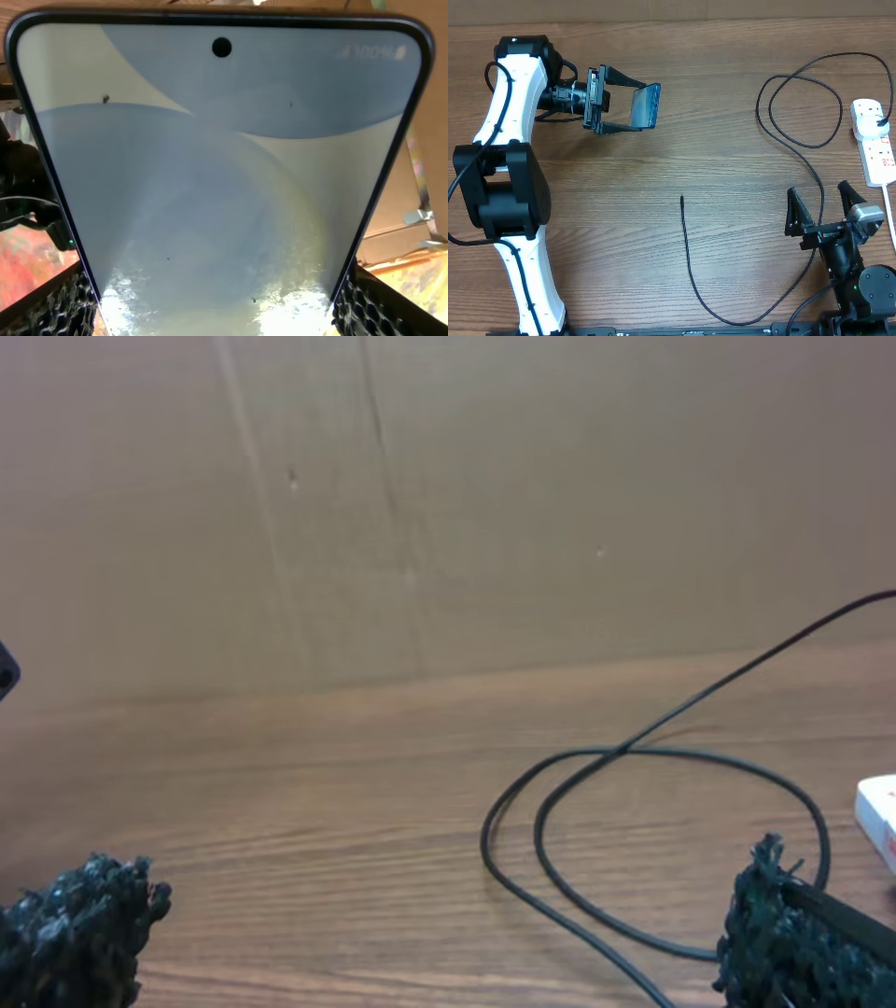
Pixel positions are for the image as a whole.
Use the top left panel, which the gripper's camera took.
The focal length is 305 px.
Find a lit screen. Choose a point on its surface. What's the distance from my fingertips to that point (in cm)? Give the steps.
Where the fingertips would meet: pixel (219, 276), depth ≈ 9.5 cm
Lit screen: pixel (222, 186), depth ≈ 7.0 cm
Forward = object depth - fingertip depth = 7.0 - 9.5 = -2.5 cm
Right of the fingertips ≈ 0.1 cm
Down from the fingertips ≈ -2.9 cm
Distance = sqrt(forward^2 + right^2 + down^2) = sqrt((-2.5)^2 + 0.1^2 + (-2.9)^2) = 3.8 cm
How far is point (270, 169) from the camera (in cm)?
6.8
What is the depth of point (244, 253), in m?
0.082
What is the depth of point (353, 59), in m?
0.055
